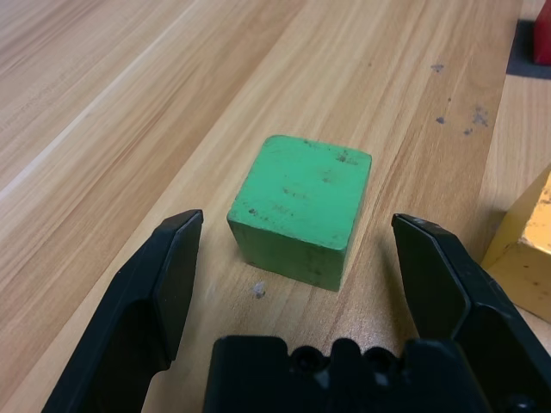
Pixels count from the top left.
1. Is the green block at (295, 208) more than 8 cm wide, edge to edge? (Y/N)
N.
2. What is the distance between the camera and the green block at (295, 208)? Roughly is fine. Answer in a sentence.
That's 11 cm.
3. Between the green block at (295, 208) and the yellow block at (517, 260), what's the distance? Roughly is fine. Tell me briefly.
Best guess: 7 cm.
